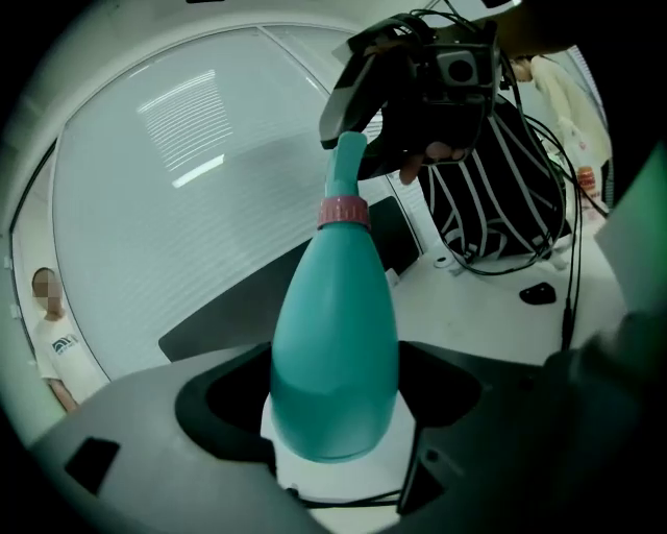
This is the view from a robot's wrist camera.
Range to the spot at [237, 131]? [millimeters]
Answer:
346
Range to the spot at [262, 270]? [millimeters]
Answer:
338
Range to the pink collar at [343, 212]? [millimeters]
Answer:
70
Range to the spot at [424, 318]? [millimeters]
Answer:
293
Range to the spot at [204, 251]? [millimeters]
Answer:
330
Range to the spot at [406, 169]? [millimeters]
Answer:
110
